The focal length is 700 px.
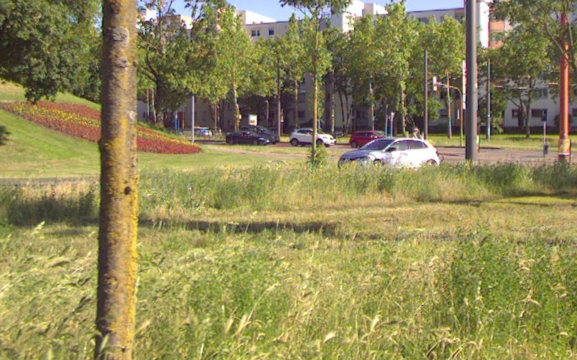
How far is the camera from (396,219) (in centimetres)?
961

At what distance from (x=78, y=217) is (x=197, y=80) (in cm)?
3327

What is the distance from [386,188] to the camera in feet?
43.5

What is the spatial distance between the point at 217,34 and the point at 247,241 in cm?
3626

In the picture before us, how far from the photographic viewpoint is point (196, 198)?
11.2 m

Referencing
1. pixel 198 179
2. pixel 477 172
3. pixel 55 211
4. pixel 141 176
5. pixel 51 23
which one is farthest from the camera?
pixel 51 23

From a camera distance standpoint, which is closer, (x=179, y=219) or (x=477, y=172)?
(x=179, y=219)

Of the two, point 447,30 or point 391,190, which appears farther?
point 447,30

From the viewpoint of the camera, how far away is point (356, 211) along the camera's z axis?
10423mm

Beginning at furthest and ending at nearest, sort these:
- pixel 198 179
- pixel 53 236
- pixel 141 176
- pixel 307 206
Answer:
pixel 141 176 > pixel 198 179 > pixel 307 206 > pixel 53 236

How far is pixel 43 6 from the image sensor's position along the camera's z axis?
24.5 meters

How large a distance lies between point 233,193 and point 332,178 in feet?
7.61

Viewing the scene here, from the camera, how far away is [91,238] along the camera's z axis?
7.51m

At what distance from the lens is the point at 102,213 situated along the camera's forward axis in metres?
9.69

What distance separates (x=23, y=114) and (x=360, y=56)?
53046 millimetres

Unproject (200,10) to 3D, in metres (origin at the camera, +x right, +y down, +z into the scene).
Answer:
(-5.56, -10.22, 42.94)

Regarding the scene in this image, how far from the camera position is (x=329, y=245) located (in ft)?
24.4

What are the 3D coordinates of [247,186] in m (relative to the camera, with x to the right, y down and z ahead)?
(-0.72, 0.09, 12.24)

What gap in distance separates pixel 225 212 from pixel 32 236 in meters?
3.27

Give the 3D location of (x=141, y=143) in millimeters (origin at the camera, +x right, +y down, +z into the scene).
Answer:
(-6834, -1624, 32131)

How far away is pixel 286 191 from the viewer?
12.2m

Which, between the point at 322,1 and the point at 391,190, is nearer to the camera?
the point at 391,190

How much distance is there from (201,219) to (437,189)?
5874mm
